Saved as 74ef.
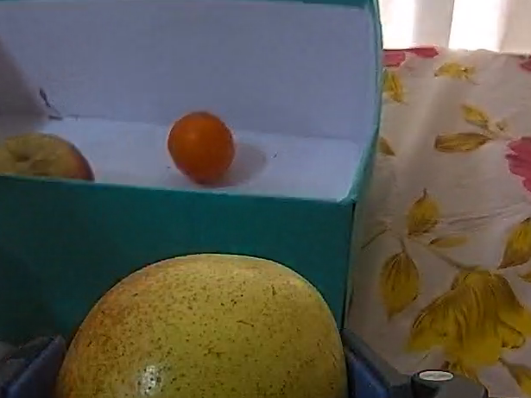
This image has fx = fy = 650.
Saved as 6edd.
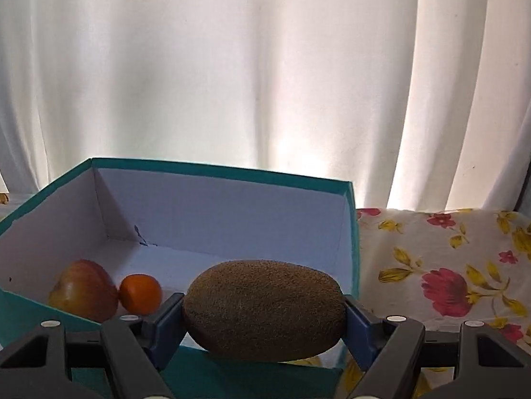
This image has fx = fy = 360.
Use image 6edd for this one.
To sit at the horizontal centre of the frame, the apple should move right.
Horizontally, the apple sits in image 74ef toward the left.
